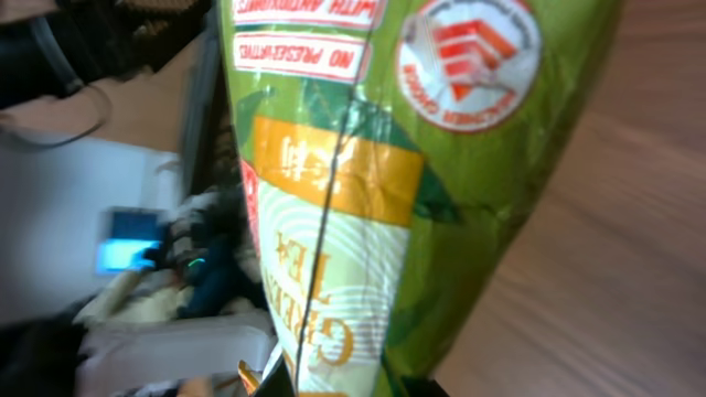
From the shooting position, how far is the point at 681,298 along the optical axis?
0.816 ft

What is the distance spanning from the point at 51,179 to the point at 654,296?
10.704ft

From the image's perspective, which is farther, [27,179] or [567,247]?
[27,179]

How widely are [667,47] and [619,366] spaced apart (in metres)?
0.248

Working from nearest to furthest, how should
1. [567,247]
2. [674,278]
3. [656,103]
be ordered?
[674,278] < [656,103] < [567,247]

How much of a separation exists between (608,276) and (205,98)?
1.530ft

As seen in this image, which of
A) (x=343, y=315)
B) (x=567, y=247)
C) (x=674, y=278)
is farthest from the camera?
(x=567, y=247)

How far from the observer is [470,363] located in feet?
1.274

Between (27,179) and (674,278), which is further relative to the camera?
(27,179)

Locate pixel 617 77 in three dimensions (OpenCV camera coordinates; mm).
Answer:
(226, -101, 299)

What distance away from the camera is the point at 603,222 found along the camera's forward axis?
295 mm

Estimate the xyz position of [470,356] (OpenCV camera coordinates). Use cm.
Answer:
(13.2, 17.5, 38.9)

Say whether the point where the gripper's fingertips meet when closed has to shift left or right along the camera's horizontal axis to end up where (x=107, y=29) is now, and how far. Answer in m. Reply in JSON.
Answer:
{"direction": "left", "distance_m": 0.196}

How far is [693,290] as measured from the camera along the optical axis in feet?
0.801

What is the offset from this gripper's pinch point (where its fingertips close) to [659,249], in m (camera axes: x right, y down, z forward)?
(0.229, 0.004, 0.167)

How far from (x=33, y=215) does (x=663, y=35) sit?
11.011 ft

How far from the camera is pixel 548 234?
0.333 m

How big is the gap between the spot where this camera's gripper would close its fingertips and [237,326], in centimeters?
37.6

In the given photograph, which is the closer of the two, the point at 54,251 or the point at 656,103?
the point at 656,103

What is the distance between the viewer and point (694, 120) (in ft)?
0.833

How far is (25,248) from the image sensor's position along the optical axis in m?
2.524

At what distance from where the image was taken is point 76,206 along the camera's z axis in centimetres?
258.7

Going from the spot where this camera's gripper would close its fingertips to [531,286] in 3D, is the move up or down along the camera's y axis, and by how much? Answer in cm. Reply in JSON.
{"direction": "down", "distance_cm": 5.1}

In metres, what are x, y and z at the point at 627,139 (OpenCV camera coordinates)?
(0.225, -0.047, 0.288)

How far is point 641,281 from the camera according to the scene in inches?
10.57

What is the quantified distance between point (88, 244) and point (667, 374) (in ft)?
10.616

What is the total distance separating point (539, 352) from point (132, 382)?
401 millimetres
